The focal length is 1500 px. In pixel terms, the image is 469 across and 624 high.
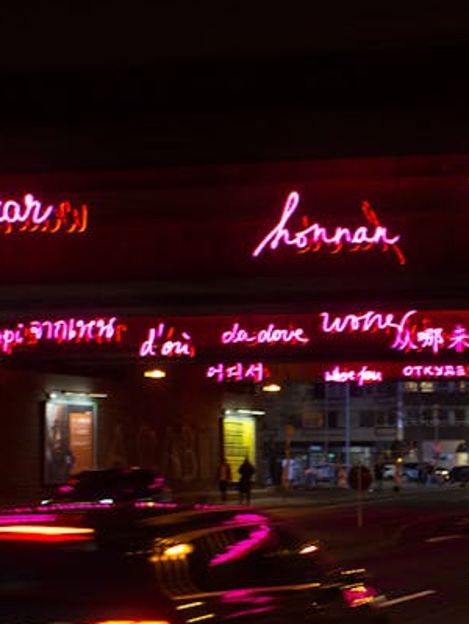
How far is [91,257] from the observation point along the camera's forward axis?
2723 centimetres

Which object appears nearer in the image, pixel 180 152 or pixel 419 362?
pixel 180 152

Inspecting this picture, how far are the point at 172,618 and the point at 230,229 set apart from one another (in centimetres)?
1778

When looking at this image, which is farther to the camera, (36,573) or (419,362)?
(419,362)

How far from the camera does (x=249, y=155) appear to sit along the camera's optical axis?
1615cm

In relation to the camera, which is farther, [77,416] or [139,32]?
[77,416]

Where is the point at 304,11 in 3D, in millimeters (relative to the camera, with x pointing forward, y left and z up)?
(10672, -496, 2137)

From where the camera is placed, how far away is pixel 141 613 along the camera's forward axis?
8.20 m

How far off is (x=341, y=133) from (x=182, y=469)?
45.7m

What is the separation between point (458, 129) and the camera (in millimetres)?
14744

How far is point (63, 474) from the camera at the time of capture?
49.4m

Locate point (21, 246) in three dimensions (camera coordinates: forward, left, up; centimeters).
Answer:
(2780, 393, 121)

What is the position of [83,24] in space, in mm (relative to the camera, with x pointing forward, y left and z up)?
(11128, 1112, 2123)

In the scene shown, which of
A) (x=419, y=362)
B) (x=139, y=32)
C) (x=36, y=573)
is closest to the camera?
(x=36, y=573)

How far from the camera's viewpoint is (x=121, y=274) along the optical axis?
88.4 feet

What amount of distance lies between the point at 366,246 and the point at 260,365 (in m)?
29.9

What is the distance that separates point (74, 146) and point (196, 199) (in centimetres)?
883

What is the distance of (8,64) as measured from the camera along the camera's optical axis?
12.0 metres

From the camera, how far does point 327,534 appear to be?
33.2m

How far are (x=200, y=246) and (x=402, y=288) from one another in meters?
3.67

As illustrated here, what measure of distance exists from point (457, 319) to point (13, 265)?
1648 centimetres

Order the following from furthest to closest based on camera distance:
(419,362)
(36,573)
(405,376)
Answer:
(405,376), (419,362), (36,573)

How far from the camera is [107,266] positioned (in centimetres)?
2695
